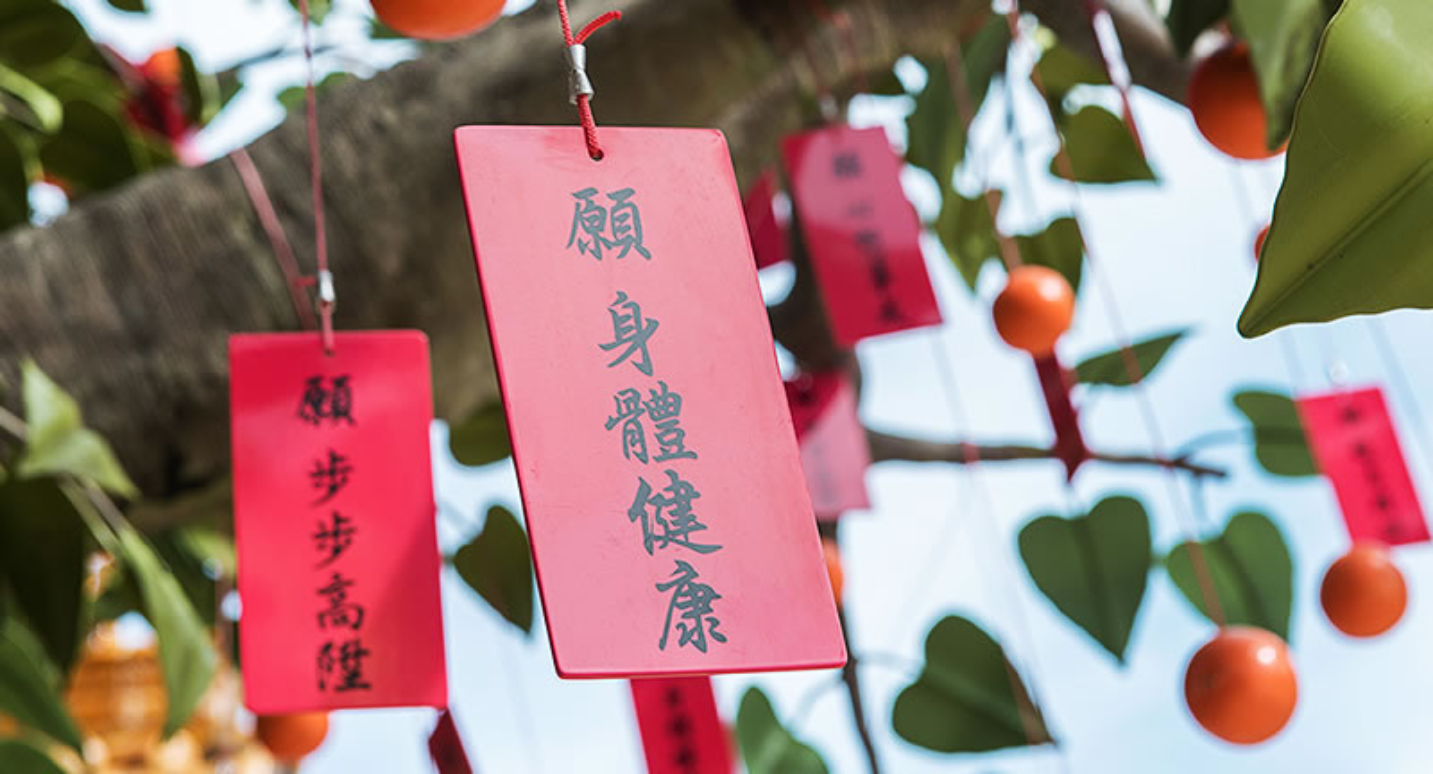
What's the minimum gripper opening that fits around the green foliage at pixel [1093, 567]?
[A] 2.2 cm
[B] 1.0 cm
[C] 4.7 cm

[C]

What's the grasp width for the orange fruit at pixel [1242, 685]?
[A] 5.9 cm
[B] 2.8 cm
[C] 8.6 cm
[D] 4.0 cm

[D]

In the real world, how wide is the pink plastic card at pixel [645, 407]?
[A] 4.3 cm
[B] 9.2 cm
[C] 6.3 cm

[C]

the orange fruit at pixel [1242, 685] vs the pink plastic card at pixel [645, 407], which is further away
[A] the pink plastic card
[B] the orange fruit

[B]

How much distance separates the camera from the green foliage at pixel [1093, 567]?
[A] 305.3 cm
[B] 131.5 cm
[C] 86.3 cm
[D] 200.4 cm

[C]

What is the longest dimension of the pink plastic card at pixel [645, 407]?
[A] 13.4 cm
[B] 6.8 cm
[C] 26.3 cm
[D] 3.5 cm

[A]

